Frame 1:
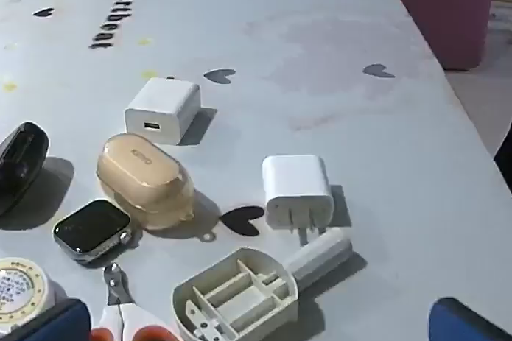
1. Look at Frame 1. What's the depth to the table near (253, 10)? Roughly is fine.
621 millimeters
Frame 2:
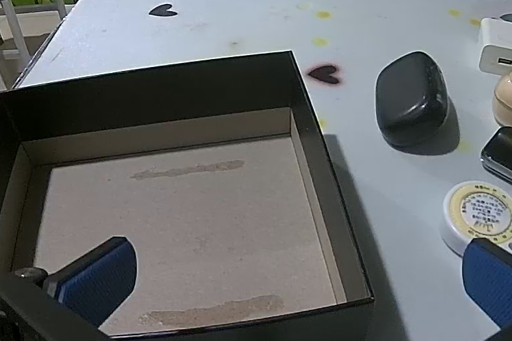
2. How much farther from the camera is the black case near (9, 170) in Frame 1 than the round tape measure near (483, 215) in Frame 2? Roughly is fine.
52 millimeters
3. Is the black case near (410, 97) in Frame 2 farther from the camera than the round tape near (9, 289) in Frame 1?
yes
